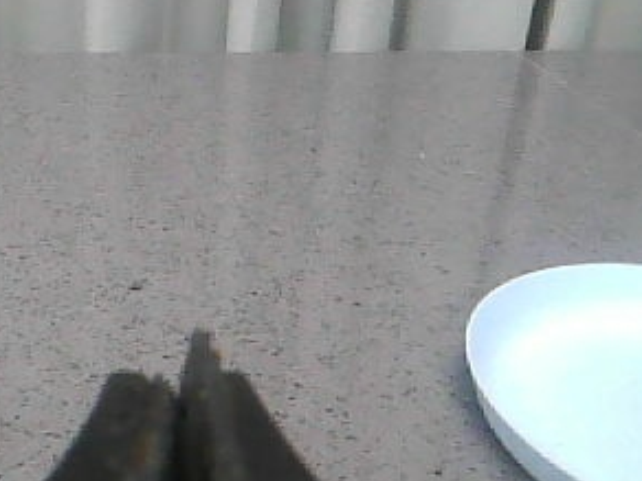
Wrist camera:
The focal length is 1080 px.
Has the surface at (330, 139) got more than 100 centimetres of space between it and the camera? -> No.
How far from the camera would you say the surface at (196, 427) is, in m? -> I'd say 0.111 metres.
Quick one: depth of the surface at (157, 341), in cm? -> Its depth is about 43.6 centimetres.
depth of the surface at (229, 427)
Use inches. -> Depth: 4.1 inches.
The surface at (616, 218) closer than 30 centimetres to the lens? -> No.
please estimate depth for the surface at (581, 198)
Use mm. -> It's 617 millimetres away.
